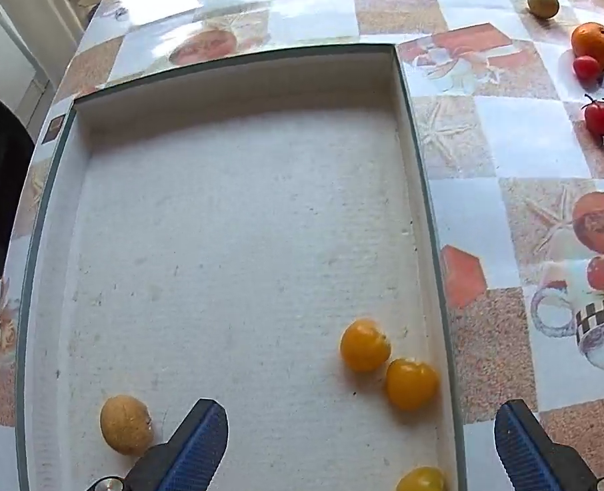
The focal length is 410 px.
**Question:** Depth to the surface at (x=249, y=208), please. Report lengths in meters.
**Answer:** The estimated depth of the surface at (x=249, y=208) from the camera is 0.217 m.

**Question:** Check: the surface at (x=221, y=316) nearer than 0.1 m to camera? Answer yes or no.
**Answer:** No.

